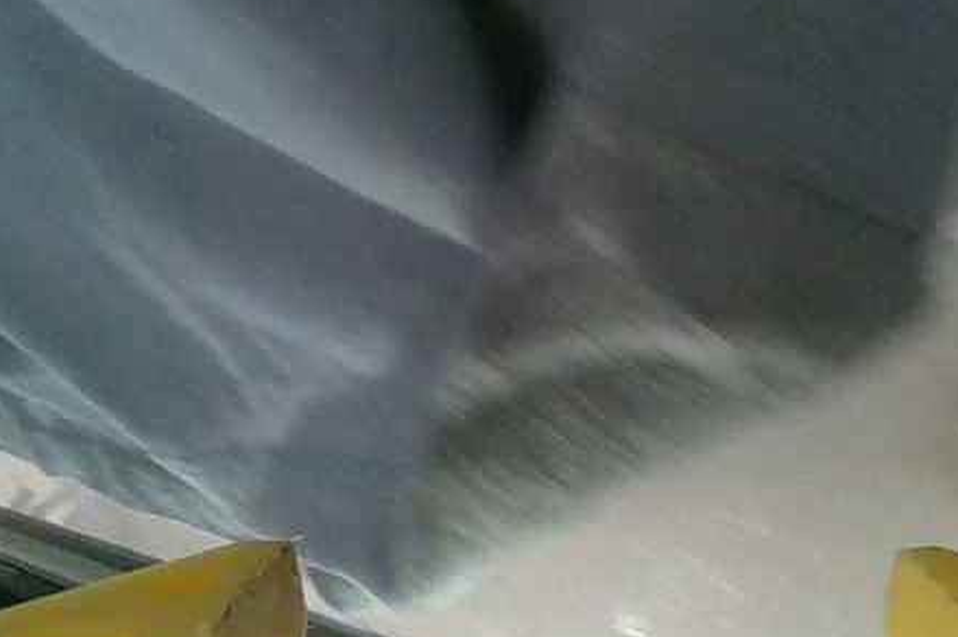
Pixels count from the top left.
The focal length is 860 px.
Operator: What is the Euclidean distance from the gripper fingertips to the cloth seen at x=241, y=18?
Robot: 7.5 cm.
